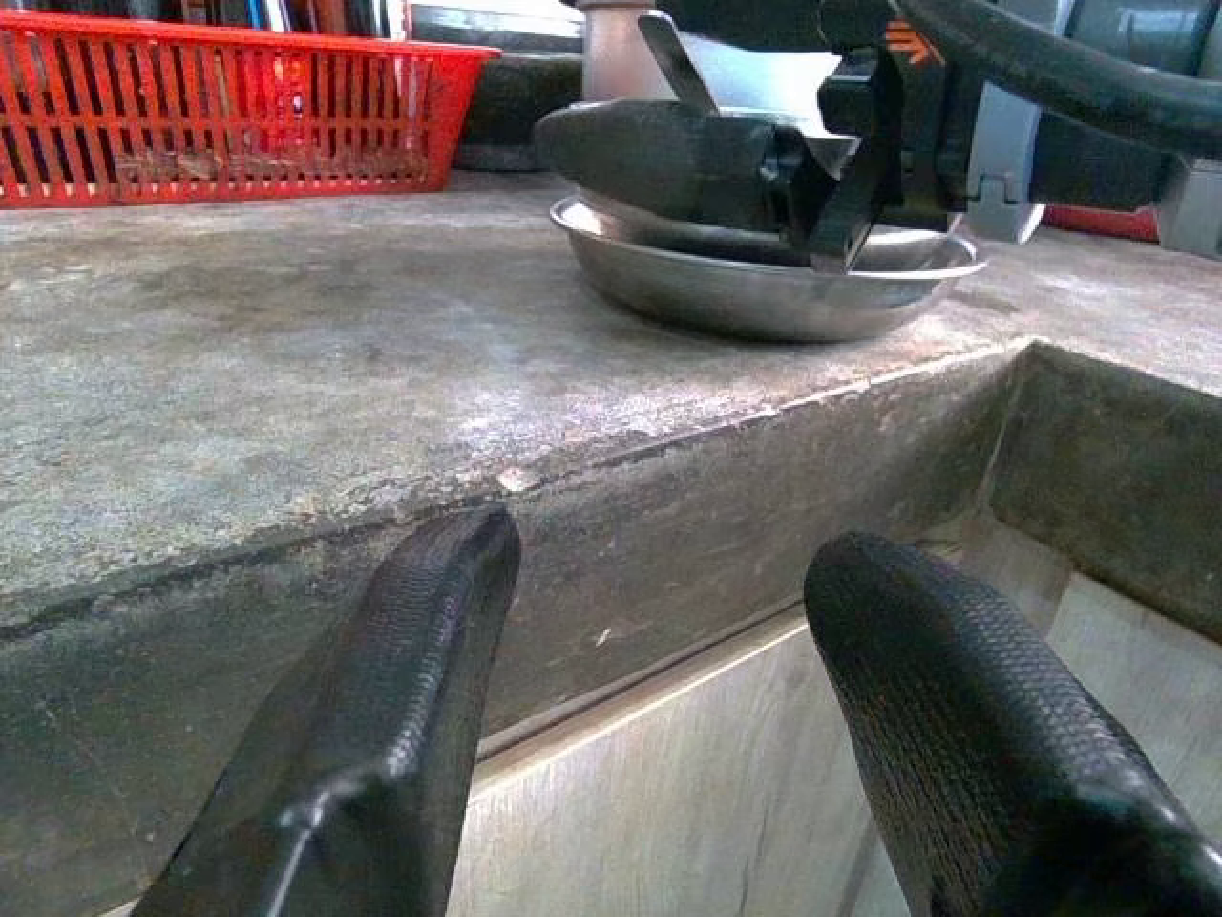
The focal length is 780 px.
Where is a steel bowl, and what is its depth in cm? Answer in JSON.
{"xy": [728, 281], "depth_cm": 23.9}
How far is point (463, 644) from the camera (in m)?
0.072
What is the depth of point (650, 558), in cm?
21.1
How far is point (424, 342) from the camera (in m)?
0.244
